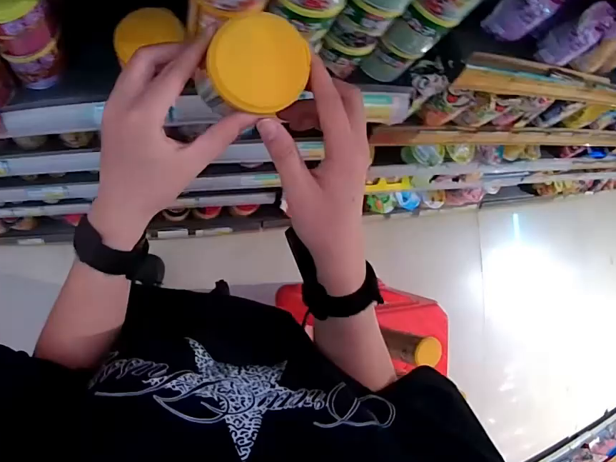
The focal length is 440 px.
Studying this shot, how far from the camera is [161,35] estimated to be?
344 millimetres

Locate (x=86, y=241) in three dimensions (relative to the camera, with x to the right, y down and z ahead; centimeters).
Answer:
(-15.6, 0.9, 28.2)

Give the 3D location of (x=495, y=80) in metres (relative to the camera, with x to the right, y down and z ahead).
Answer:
(0.227, -0.164, 0.455)

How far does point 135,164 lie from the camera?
255 mm

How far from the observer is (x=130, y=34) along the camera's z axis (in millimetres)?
335

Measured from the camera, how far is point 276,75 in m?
0.26

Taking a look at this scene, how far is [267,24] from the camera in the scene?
25.0cm

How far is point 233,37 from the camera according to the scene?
0.25 metres

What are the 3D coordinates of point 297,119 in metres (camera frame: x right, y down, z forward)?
(-0.007, -0.084, 0.327)

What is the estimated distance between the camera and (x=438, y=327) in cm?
107.0

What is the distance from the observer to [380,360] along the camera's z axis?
384mm

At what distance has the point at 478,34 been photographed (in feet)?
1.30
